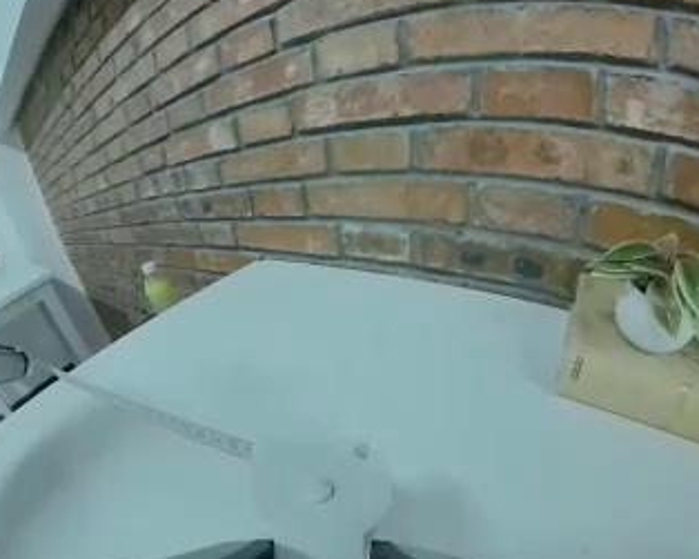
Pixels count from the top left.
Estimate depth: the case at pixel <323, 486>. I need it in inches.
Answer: 4.0 inches
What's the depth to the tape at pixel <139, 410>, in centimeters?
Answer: 26.0 centimeters
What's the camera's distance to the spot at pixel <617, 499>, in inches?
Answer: 5.6 inches
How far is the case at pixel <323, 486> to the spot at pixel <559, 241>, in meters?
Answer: 0.342 meters
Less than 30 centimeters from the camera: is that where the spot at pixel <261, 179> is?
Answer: Nope
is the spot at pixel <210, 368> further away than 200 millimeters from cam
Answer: Yep
